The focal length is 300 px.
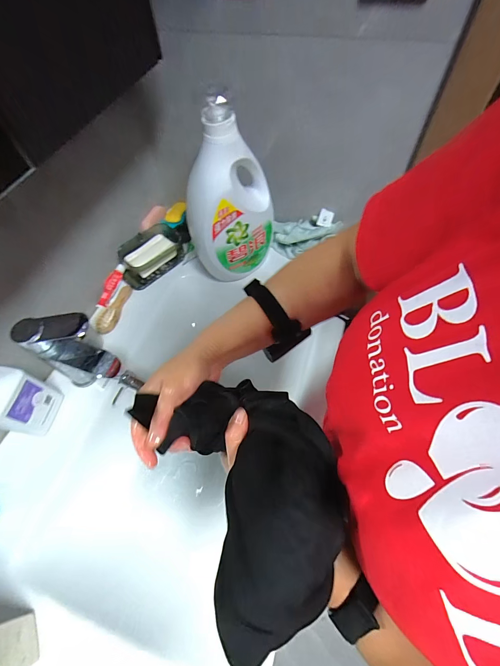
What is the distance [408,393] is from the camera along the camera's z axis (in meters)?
0.194

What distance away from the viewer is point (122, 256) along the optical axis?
0.660 metres

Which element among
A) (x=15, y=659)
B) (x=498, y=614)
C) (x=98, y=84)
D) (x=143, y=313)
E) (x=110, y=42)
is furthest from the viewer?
(x=143, y=313)

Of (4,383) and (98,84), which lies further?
(98,84)

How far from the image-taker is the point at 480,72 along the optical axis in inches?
16.16

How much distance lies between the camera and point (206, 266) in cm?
65.0

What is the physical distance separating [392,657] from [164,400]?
0.912ft

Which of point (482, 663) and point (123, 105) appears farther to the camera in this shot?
point (123, 105)

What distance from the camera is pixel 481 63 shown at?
1.320 ft

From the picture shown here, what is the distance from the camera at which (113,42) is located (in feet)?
1.394

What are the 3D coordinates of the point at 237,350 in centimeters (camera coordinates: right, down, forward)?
(-1.5, 2.0, 35.5)

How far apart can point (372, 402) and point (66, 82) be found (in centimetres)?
67.3

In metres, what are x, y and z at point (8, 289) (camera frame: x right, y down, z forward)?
(-0.394, -0.072, 0.487)

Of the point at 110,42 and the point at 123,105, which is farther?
the point at 123,105

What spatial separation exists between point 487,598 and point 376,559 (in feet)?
0.238

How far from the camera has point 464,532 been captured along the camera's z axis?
15.1 cm

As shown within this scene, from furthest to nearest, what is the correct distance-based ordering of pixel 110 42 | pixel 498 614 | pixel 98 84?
pixel 98 84, pixel 110 42, pixel 498 614

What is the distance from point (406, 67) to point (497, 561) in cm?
61.7

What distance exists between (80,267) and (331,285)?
53.1 centimetres

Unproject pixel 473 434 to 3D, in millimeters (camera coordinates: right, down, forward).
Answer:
(128, 58, 171)

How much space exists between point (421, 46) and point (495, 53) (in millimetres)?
95

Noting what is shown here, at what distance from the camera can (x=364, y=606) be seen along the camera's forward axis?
0.247m

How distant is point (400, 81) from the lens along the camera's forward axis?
0.479 m
